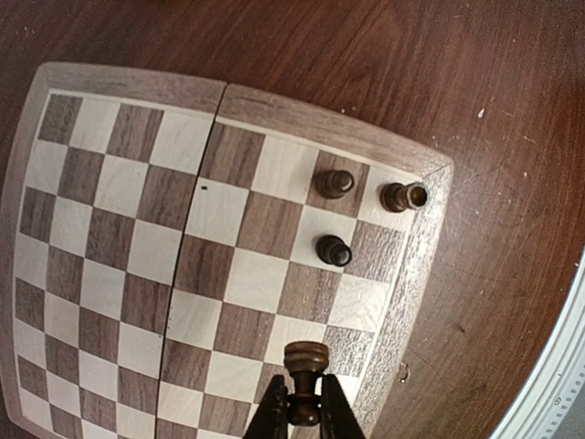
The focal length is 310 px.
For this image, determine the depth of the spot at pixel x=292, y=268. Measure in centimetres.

around 16.3cm

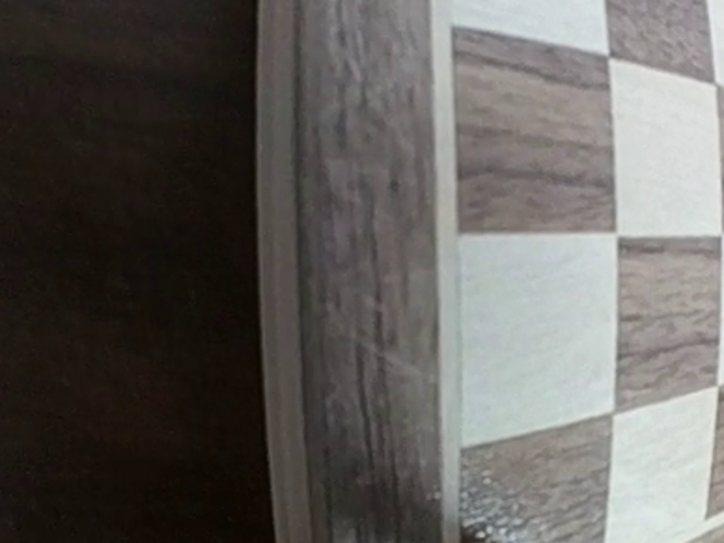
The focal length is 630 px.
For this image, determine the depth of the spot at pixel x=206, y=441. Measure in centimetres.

around 9.6cm

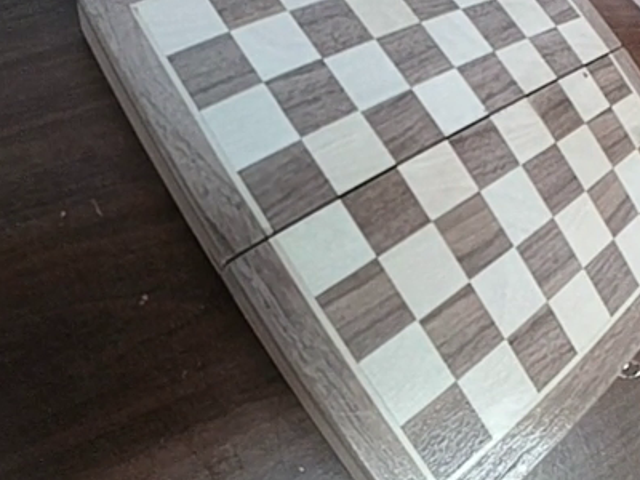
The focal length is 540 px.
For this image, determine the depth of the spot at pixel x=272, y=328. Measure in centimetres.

around 19.3cm

